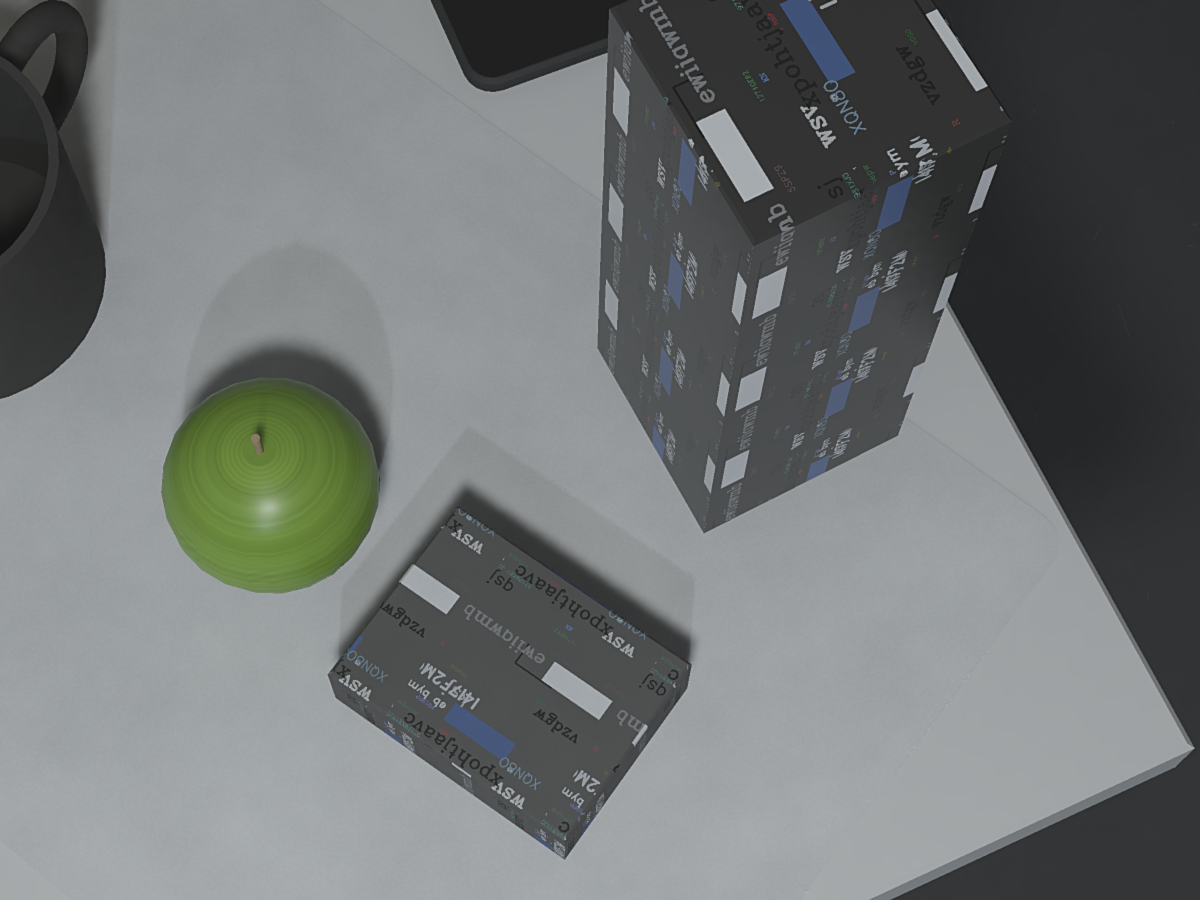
What's the camera depth reading for the box at (510, 681)? Measure in cm.
about 70.5 centimetres
Of the spot at pixel (258, 21) and the spot at pixel (772, 441), is the latter farther from the camera? True or false?
false
What's the length of the vector from the spot at pixel (347, 280) to the mug at (63, 224)? Measure in cm.
about 10.0 centimetres
If I'm looking through this camera, how far away is the mug at (63, 224)? Measure in cm.
about 71.9 centimetres
